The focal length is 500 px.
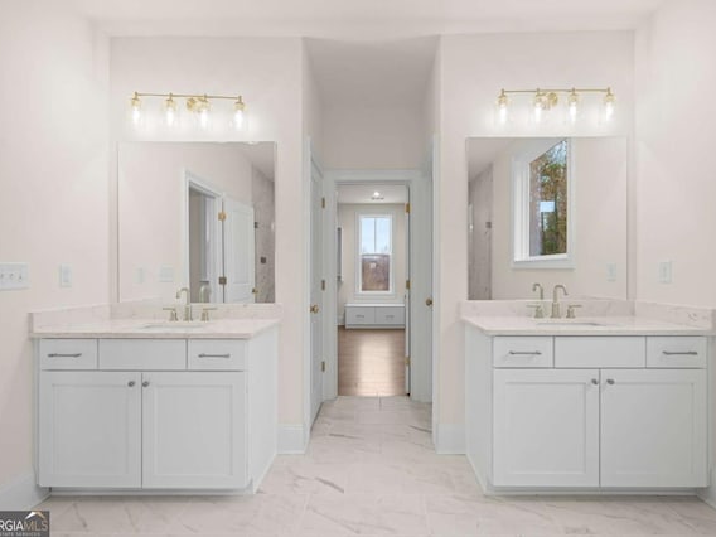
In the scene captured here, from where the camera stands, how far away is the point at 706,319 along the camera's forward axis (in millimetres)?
2422

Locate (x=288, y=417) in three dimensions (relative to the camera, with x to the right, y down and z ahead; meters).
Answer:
(-0.45, 0.96, 3.21)

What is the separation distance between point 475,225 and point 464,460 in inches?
57.8

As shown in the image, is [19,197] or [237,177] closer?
[19,197]

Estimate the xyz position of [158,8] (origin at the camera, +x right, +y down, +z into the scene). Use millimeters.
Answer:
(-1149, -1500, 2913)

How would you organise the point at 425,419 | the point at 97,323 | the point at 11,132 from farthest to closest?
the point at 425,419 > the point at 97,323 > the point at 11,132

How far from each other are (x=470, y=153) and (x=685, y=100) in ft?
3.86

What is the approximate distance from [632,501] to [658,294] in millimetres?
1154

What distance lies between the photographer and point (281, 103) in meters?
3.21

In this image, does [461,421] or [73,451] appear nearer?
[73,451]

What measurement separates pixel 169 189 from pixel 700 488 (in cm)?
342

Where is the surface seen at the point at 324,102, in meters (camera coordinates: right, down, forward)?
(-0.29, -1.44, 4.34)

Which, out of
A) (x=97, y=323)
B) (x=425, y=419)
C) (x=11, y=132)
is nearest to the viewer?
(x=11, y=132)

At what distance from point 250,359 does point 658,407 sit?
2.04 m

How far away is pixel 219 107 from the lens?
3225 millimetres

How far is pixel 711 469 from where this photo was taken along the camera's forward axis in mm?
2408

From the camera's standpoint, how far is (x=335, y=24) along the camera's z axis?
307 cm

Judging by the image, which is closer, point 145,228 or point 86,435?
point 86,435

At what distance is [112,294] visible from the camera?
3196 mm

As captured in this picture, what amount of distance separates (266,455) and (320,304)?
1.57m

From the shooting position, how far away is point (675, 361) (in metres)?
2.41

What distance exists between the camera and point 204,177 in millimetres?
3208

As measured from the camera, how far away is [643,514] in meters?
2.33
